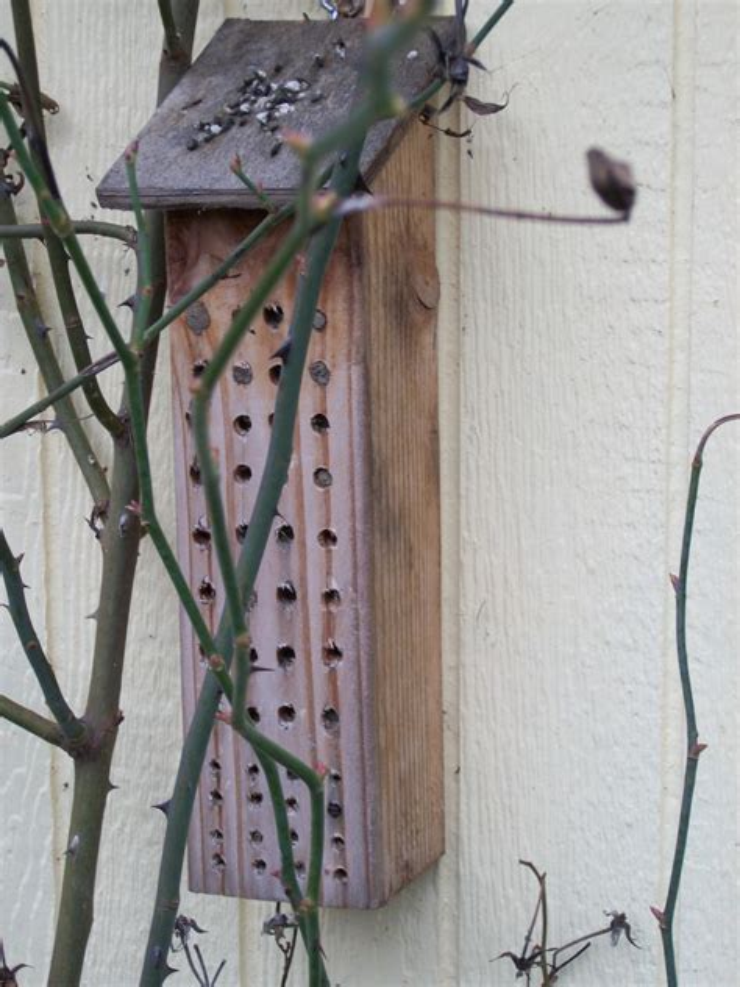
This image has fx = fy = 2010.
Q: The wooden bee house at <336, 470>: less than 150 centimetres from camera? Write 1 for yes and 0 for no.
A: 1
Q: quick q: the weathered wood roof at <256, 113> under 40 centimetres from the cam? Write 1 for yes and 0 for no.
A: 0
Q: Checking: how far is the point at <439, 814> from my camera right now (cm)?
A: 89.1
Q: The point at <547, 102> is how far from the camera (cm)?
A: 85.6
